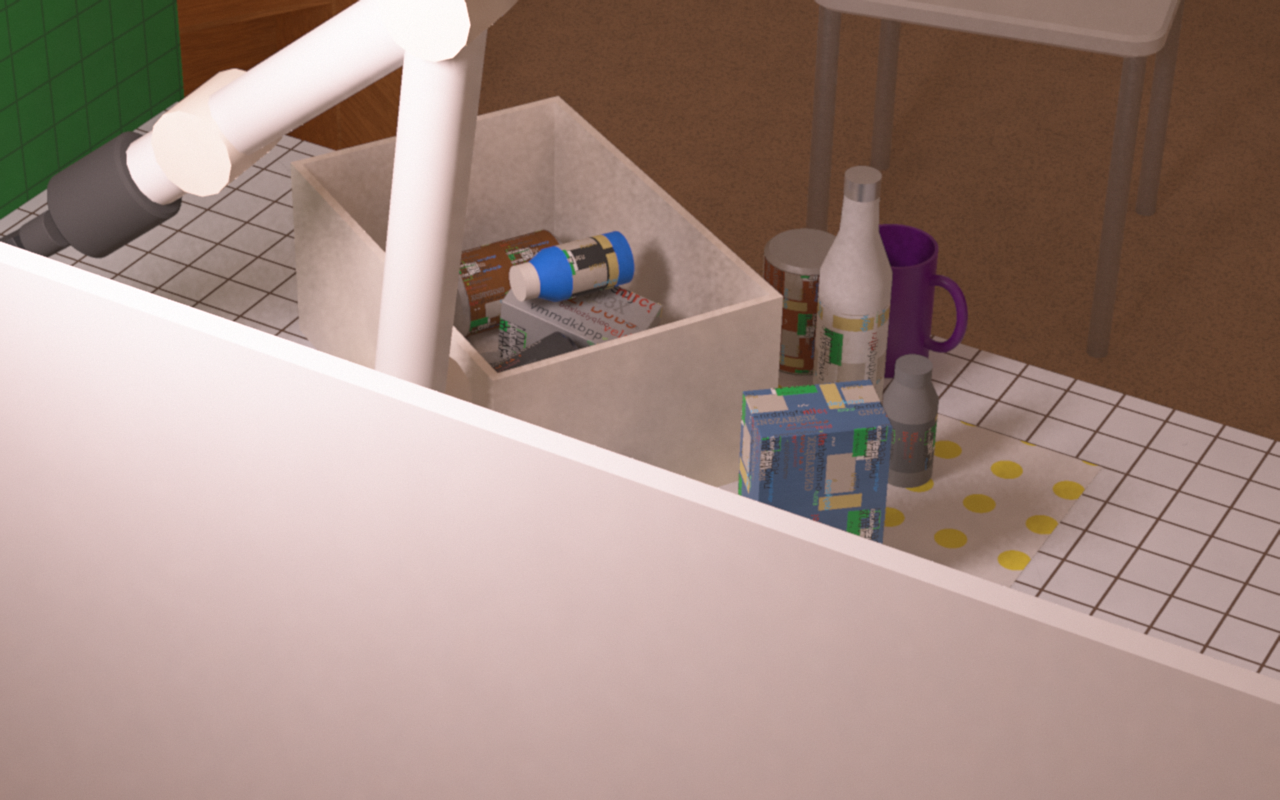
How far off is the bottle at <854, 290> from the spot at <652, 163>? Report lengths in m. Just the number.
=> 1.76
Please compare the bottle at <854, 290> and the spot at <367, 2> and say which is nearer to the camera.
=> spot at <367, 2>
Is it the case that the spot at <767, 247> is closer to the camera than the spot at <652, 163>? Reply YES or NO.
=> YES
